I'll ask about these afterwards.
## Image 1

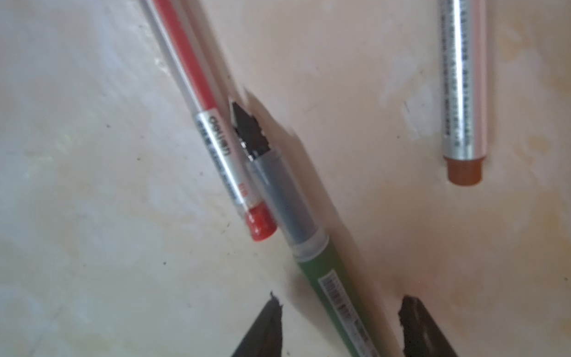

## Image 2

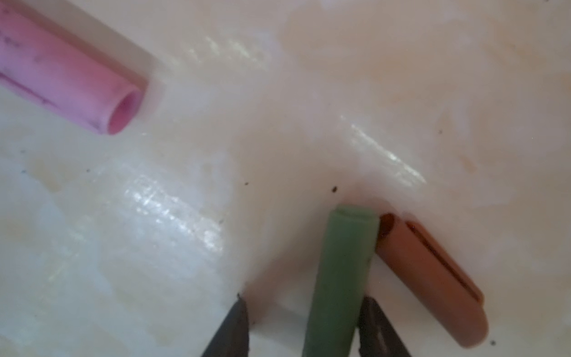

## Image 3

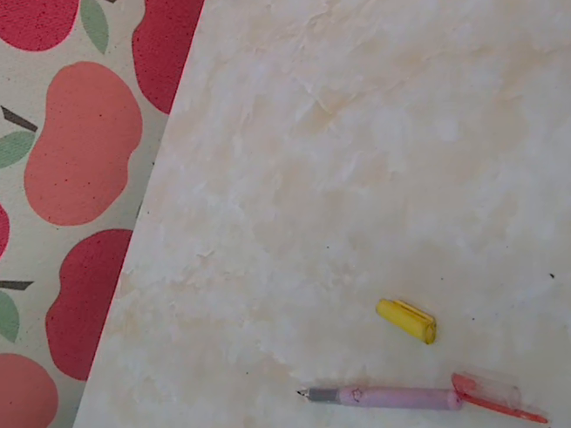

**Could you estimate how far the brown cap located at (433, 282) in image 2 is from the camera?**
Somewhere near 3.4 inches.

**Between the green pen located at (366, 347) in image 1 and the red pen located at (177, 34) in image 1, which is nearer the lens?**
The red pen is the nearer one.

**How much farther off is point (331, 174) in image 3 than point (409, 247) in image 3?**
About 2.7 inches.

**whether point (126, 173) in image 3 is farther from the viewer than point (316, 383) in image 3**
Yes.

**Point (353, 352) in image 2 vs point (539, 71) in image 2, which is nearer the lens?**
The closer one is point (539, 71) in image 2.

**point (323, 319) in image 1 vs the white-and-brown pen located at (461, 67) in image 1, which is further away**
Point (323, 319) in image 1, I'd say.

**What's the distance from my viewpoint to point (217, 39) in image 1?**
It's 3.2 inches away.

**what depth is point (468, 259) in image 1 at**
Looks like 3.6 inches.

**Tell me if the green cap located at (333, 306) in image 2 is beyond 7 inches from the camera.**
No.

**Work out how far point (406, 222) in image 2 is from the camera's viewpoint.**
It's about 3.5 inches away.

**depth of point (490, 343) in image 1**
The camera is 4.0 inches from point (490, 343) in image 1.

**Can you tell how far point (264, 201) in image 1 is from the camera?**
Approximately 3.7 inches.

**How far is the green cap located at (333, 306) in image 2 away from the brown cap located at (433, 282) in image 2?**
Best guess: 1.1 inches.

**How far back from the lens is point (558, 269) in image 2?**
3.6 inches or so.

